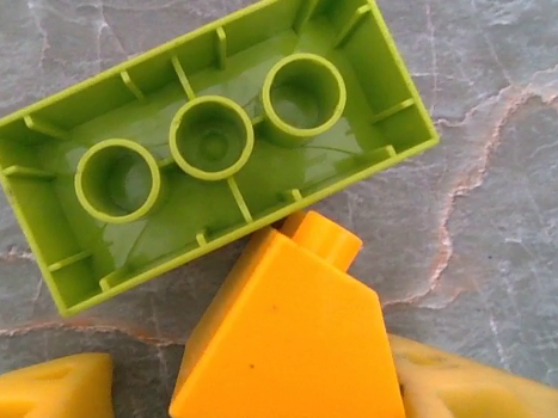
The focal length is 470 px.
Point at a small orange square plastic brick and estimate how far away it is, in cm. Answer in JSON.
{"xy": [288, 383], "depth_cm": 6.3}
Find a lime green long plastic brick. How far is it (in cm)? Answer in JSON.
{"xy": [198, 141], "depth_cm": 8.8}
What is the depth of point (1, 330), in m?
0.092
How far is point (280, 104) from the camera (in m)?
0.091
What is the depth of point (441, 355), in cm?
7.9
